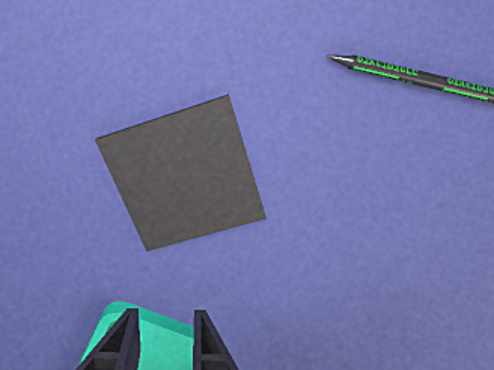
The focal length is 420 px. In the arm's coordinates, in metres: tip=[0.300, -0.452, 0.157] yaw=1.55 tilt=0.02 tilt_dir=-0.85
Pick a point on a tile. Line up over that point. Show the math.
Tile: pixel (184, 173)
Where the gripper would land: (187, 161)
Gap right in the image ≈ -0.002 m
Gap up in the image ≈ -0.008 m
Image right, in the arm's axes = (cos(yaw), sin(yaw)) = (cos(1.55), sin(1.55)) = (0.021, 1.000)
Image up, in the arm's axes = (-sin(yaw), cos(yaw)) = (-1.000, 0.021)
Move = gap right × image right + gap up × image up = -0.002 × (0.021, 1.000) + (-0.008) × (-1.000, 0.021) = (0.008, -0.002) m
Target = tip + move = (0.300, -0.452) + (0.008, -0.002) = (0.308, -0.454) m
Length of the move = √(0.008² + (-0.002)²) = 0.008 m
Lined up to begin with (within 0.02 m)? 0.008 < 0.02, so yes
